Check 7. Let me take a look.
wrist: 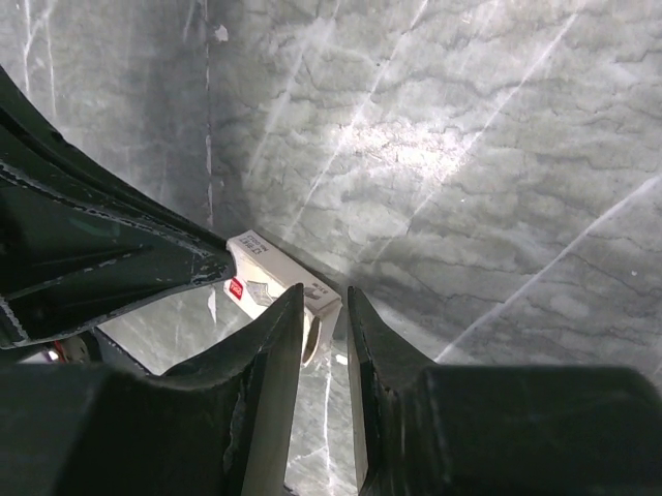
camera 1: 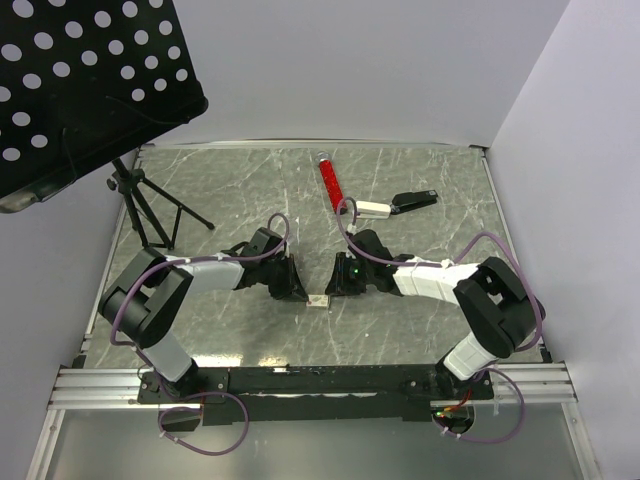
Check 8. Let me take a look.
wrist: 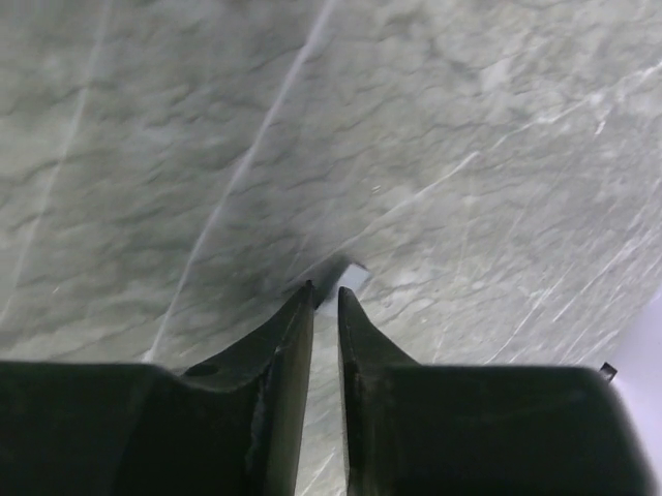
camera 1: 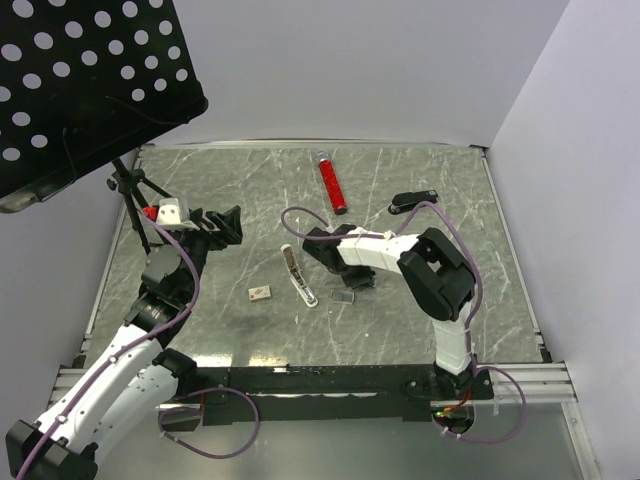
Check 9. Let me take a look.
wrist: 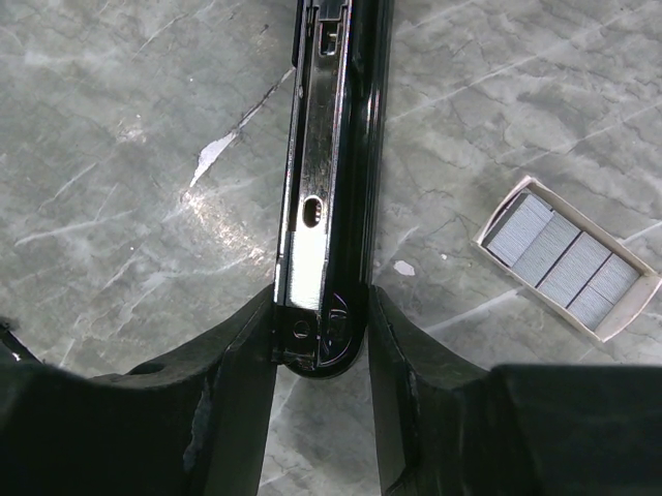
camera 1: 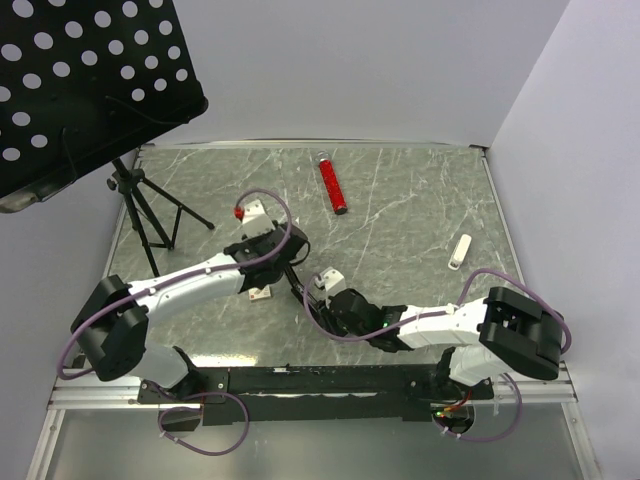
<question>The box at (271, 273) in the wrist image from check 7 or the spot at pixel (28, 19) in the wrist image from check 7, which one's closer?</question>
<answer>The box at (271, 273) in the wrist image from check 7</answer>
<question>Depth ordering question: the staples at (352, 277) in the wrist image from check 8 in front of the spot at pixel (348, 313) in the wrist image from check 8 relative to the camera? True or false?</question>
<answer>False</answer>
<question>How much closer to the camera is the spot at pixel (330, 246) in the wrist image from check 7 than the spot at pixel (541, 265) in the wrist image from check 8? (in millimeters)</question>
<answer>79 millimeters</answer>
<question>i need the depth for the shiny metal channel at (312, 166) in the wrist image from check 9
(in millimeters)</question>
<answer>Roughly 136 millimeters</answer>
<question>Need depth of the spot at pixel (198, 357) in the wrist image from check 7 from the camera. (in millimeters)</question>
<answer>Roughly 85 millimeters</answer>
